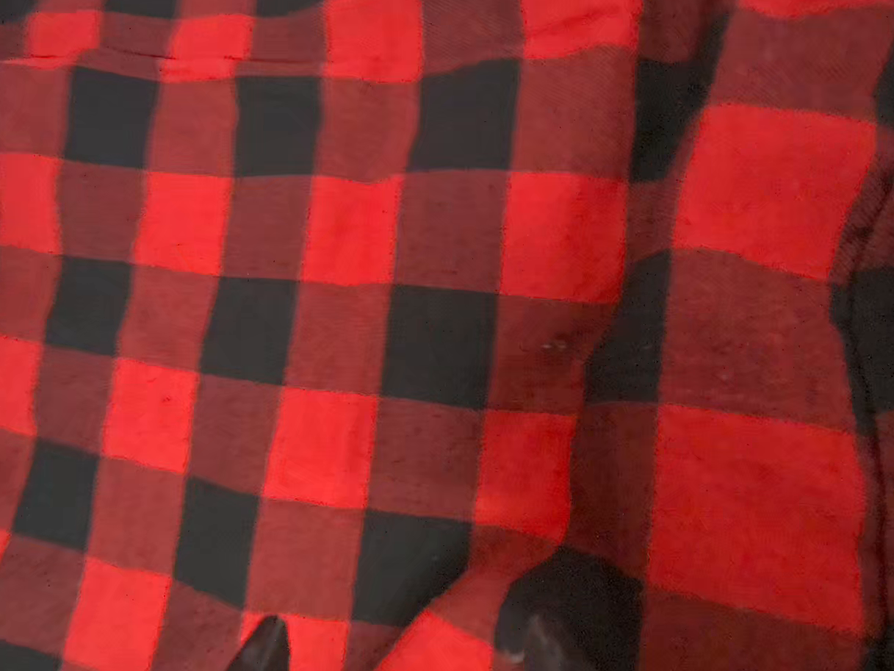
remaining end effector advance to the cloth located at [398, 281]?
About 0.112 m along the axis.

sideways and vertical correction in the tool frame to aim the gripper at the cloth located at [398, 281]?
The gripper should go 0.001 m right and 0.031 m up.

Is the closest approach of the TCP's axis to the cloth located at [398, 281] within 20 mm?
no

